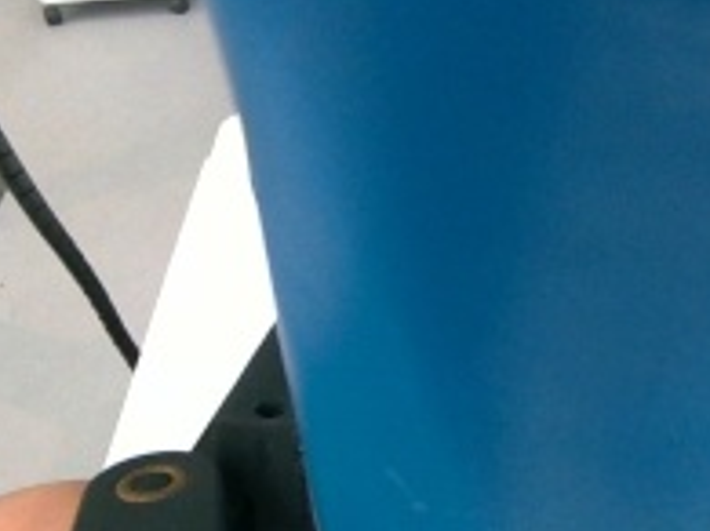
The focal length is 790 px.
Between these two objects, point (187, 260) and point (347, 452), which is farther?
point (187, 260)

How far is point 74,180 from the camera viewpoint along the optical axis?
187.5 cm

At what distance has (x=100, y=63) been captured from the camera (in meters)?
2.256

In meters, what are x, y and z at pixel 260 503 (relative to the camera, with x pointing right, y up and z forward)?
(-0.009, -0.024, 0.082)

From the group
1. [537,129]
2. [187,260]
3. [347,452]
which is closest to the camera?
[537,129]

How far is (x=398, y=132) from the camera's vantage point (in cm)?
4.2

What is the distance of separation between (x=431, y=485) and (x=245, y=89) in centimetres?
3.0

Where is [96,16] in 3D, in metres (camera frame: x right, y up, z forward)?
(-0.745, 0.731, 2.490)

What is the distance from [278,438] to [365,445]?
0.027m

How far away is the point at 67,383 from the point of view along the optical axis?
1.465m

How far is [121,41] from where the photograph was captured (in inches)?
91.92

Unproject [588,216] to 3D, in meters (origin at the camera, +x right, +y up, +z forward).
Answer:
(0.012, 0.003, 0.041)

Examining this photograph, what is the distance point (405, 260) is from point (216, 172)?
0.428 m

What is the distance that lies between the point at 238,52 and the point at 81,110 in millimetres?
2172

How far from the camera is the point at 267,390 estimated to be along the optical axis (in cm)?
9.2

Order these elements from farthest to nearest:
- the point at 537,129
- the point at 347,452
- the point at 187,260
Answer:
the point at 187,260 → the point at 347,452 → the point at 537,129

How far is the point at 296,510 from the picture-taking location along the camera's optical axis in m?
0.082

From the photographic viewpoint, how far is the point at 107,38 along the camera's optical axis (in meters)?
2.371

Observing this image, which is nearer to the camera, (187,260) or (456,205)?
(456,205)

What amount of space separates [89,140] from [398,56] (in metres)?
2.064

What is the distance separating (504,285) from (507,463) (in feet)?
0.048

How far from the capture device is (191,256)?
0.417 meters
